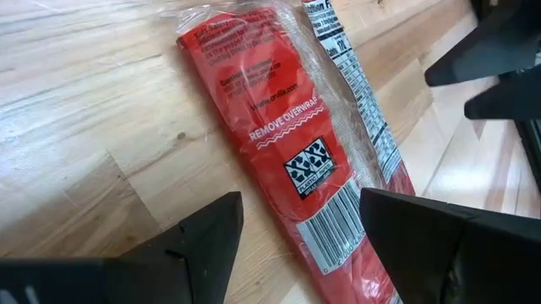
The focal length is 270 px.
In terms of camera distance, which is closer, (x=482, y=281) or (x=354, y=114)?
(x=482, y=281)

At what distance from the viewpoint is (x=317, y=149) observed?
118mm

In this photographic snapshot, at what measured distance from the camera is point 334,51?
14.1 cm

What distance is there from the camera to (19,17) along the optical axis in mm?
73

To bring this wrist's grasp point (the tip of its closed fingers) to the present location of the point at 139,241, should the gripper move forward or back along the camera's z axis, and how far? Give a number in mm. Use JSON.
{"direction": "back", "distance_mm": 24}

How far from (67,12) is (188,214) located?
0.237 ft

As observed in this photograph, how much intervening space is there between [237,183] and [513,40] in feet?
0.672

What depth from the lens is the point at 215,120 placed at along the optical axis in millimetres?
108

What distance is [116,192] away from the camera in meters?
0.083

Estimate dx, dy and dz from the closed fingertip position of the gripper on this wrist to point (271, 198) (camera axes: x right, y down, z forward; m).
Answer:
(-0.011, -0.001, 0.004)

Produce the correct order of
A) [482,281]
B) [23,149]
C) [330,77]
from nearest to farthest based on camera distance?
[482,281]
[23,149]
[330,77]

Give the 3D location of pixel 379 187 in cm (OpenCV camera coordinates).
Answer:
(5.6, 1.7, 14.5)

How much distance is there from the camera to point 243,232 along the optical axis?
107 mm

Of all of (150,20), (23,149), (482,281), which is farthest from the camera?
(150,20)

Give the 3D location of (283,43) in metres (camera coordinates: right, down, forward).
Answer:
(0.005, -0.047, 0.115)

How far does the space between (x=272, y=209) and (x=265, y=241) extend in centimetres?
1.4

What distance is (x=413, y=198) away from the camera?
3.26 inches

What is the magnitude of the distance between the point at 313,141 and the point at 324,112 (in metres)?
0.016

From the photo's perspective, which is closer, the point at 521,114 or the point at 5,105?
the point at 5,105

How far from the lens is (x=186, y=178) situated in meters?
0.096

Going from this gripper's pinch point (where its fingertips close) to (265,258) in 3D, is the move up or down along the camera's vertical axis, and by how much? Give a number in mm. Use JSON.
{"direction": "down", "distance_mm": 24}

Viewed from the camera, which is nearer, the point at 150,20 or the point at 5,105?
the point at 5,105

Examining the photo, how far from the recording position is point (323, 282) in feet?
0.397

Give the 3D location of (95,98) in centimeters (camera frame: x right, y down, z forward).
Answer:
(-5.4, -1.7, 8.3)

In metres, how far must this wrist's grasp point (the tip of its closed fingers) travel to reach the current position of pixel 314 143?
0.027
